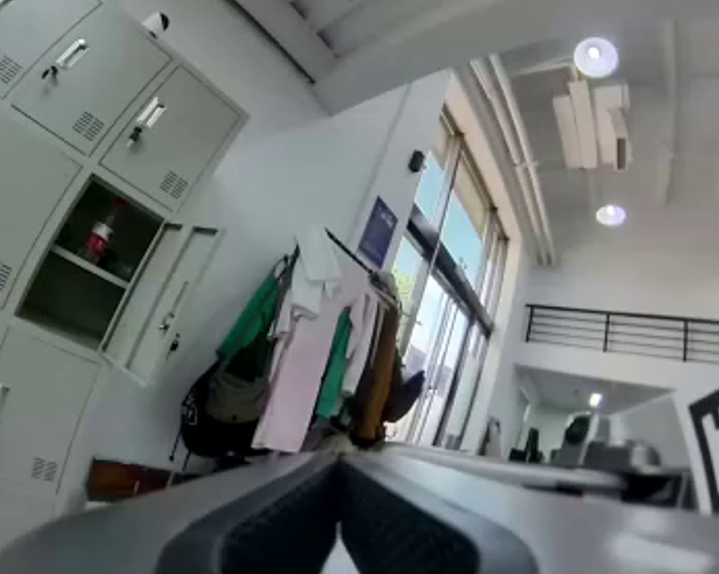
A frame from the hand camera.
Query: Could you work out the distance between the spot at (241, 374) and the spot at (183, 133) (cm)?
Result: 88.9
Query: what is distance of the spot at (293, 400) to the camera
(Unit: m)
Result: 1.172
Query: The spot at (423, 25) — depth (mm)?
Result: 1233
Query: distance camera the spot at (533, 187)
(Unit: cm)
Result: 534.4
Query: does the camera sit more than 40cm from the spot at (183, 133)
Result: Yes.
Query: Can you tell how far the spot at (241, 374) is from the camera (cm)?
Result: 114.9
